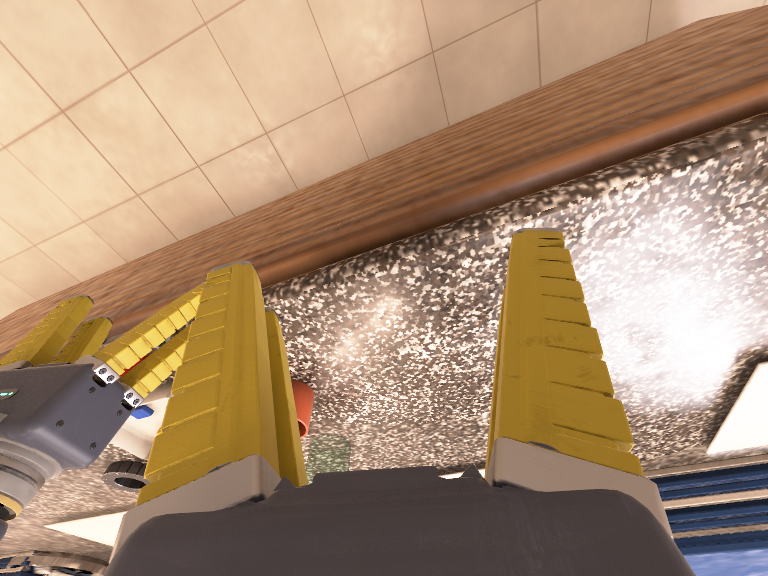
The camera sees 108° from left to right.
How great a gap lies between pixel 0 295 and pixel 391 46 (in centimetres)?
213.6

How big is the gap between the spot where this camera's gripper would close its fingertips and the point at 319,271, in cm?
18.5

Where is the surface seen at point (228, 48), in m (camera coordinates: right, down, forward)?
(-0.469, -0.723, 0.843)

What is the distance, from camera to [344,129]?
96.8 cm

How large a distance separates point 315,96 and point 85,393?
3.298 feet

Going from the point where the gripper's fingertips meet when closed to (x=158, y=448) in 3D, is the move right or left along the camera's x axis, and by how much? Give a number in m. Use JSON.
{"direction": "left", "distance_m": 0.051}

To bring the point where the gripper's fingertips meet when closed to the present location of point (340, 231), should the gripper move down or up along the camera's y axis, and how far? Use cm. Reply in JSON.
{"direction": "up", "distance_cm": 6.3}

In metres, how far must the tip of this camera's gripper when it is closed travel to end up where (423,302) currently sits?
0.176

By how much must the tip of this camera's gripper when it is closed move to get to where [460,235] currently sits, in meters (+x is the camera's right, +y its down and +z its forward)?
(0.075, -0.047, 0.126)

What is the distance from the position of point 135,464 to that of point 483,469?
669 mm

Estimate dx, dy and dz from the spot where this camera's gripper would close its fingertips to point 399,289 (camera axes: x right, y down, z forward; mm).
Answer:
(17, 6, 158)

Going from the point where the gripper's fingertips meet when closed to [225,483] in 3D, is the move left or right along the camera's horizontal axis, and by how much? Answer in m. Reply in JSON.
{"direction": "left", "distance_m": 0.030}

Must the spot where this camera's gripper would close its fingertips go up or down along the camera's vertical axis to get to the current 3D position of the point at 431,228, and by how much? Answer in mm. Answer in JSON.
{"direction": "up", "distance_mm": 61}

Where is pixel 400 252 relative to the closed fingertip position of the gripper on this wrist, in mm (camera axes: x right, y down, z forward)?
(17, -32, 139)

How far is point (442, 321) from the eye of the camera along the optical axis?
1.090 feet

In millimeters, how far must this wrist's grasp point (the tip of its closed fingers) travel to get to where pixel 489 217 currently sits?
172

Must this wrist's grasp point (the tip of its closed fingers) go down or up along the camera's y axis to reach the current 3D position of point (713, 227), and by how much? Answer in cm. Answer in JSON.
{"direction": "up", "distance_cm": 5.3}

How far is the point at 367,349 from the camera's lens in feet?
1.182

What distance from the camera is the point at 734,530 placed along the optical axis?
0.483 m

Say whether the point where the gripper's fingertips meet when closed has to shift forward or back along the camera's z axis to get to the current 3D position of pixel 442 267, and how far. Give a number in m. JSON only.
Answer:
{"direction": "forward", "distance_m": 0.142}
